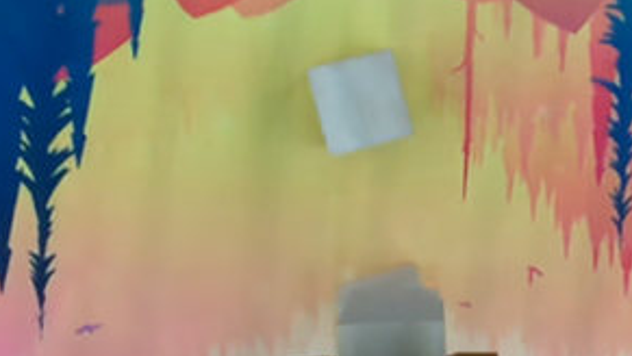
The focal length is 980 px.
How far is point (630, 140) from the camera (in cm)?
36.1
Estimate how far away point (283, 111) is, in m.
0.354
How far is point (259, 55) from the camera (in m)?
0.352
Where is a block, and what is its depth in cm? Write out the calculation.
Pixel: (359, 98)
Opposite edges: (349, 58), (371, 147)
Apparent size = √((371 − 349)² + (147 − 58)²) = 92 px
Physical size ≈ 3.1 cm
Distance from the camera = focal length × physical size ÷ apparent size = 980 × 3.1 ÷ 92 = 33.0 cm
